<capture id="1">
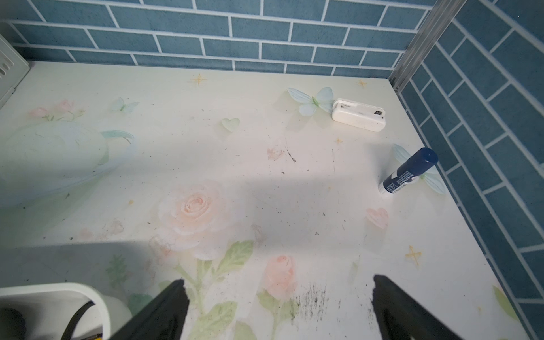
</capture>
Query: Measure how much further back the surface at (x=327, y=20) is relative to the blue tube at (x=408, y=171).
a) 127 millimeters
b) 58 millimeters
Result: a)
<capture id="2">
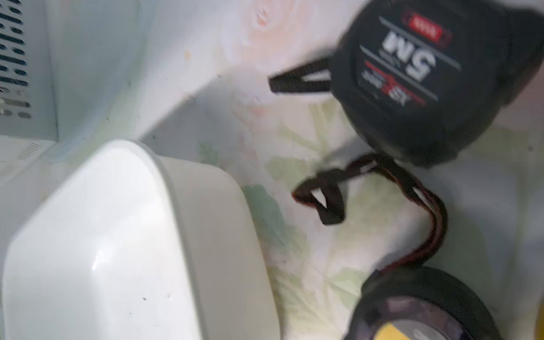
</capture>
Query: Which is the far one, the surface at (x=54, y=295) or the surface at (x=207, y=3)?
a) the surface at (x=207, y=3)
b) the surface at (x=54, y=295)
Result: b)
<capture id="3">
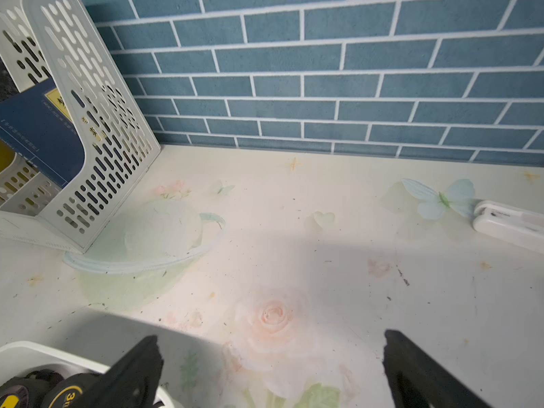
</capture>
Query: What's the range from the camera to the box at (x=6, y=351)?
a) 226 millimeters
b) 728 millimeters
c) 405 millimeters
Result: a)
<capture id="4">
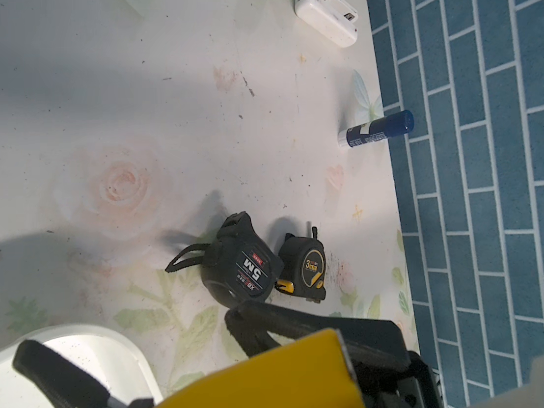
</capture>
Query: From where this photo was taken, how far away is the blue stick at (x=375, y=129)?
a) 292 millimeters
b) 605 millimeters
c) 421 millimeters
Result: c)
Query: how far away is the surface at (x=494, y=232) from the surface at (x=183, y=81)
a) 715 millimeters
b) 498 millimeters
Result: b)
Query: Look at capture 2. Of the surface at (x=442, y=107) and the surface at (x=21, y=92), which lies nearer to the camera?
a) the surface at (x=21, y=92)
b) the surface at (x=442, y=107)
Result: b)
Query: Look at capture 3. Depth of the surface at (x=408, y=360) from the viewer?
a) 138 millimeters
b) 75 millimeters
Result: b)
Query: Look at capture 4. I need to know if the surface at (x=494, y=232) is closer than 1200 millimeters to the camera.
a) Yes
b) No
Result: a)
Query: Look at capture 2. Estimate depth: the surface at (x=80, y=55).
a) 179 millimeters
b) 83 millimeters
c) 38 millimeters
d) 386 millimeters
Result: d)
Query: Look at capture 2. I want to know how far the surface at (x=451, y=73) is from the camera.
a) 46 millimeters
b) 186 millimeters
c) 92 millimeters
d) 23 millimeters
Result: c)
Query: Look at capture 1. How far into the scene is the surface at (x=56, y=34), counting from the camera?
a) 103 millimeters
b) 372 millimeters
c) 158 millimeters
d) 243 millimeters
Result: b)
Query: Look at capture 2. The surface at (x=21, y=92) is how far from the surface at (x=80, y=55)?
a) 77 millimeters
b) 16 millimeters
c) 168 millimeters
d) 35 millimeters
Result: a)
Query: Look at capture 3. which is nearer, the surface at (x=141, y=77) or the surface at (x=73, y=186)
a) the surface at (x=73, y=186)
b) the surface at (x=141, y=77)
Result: a)
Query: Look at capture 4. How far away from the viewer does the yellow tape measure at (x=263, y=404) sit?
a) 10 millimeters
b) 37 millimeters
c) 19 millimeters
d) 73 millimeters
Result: d)
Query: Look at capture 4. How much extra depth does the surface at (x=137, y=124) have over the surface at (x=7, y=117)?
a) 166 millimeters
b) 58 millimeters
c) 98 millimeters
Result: b)
